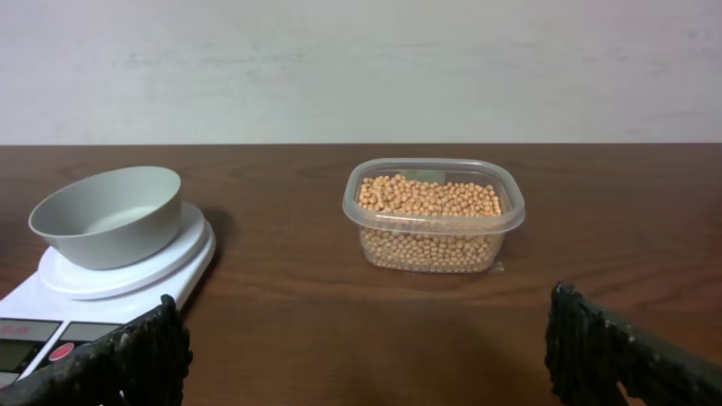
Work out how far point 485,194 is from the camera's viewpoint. about 0.366m
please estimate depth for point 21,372 about 0.257m
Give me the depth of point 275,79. about 0.586m
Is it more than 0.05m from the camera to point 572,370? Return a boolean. true
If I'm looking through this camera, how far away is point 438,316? about 0.308m
